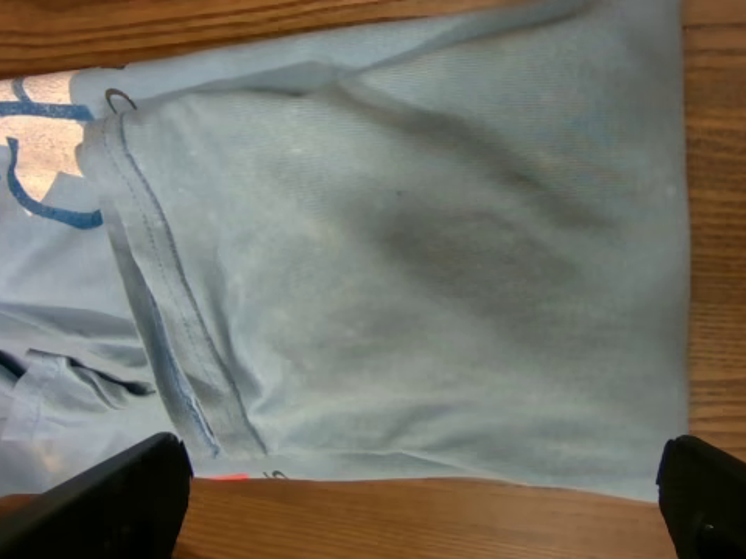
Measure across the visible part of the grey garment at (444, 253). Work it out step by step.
Real size ~ 23.4 cm
Edge pixels: (119, 260), (688, 248)
Size in the image = sqrt((688 - 119)**2 + (260 - 248)**2) = 569 px
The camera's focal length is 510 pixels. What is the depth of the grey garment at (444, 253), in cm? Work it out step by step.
Distance = focal length * real size / size in the image = 510 * 23.4 / 569 = 21.0 cm
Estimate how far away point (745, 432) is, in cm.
20.1
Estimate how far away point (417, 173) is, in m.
0.184
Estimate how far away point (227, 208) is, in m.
0.207
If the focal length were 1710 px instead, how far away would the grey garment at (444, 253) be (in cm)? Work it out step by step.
Distance = focal length * real size / size in the image = 1710 * 23.4 / 569 = 70.3 cm
